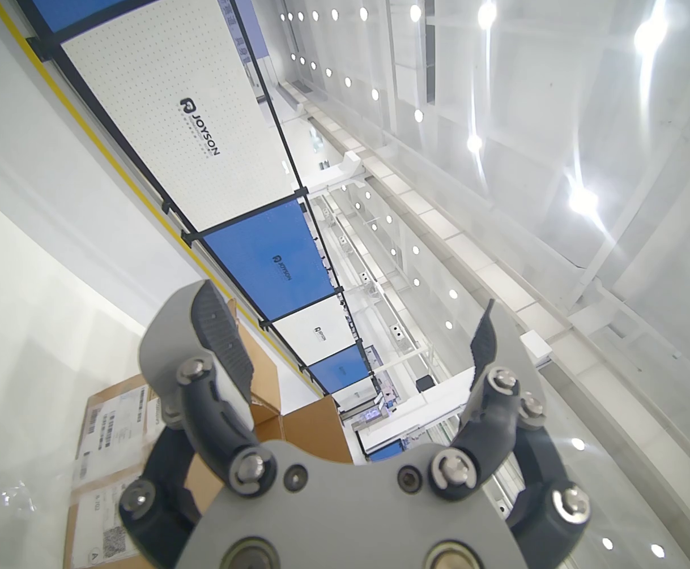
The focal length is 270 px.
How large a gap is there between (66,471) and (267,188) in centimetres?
235.9

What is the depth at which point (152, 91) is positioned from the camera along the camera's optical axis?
67.32 inches

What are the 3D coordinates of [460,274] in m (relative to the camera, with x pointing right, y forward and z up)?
(2.709, 6.286, 0.238)

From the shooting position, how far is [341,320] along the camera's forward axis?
3.867 metres

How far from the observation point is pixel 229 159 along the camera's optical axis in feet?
6.987

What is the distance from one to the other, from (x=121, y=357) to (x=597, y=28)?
536.0 centimetres

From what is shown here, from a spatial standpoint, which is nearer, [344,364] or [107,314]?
[107,314]

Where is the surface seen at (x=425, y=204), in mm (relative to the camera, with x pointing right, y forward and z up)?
(2075, 6967, 2082)

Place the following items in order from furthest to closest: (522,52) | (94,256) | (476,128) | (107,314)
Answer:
(476,128) > (522,52) > (94,256) > (107,314)

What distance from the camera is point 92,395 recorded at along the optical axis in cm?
37.0

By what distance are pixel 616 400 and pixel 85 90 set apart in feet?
23.971

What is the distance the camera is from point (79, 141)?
1.516 m

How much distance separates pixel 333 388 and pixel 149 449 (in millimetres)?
5080

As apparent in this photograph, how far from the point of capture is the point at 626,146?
3194mm

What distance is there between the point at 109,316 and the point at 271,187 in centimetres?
213.0

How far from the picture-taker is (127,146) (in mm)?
1857

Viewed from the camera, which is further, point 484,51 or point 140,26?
point 484,51

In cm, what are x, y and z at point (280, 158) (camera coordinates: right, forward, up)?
(-53.2, 224.3, 104.7)

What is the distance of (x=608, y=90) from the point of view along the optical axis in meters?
3.069

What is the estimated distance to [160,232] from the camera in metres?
2.039

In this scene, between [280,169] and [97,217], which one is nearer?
[97,217]

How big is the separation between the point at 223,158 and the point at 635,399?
6666 millimetres

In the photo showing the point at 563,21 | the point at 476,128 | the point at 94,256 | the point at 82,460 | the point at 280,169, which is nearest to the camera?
the point at 82,460
